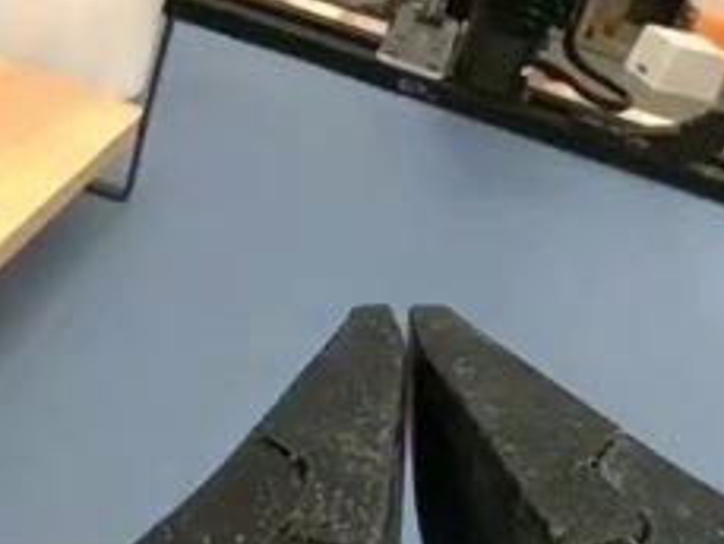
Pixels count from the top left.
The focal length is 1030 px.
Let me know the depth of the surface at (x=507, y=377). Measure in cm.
About 8.8 cm
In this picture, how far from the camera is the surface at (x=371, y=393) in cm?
About 8.3 cm
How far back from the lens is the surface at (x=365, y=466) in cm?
About 7.1 cm
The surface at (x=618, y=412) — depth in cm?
About 48.3 cm
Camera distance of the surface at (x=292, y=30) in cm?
About 79.3 cm
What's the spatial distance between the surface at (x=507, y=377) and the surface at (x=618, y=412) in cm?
About 41.3 cm
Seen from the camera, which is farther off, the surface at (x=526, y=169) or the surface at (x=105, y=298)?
The surface at (x=526, y=169)
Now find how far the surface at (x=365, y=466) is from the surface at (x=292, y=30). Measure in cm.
About 75.3 cm
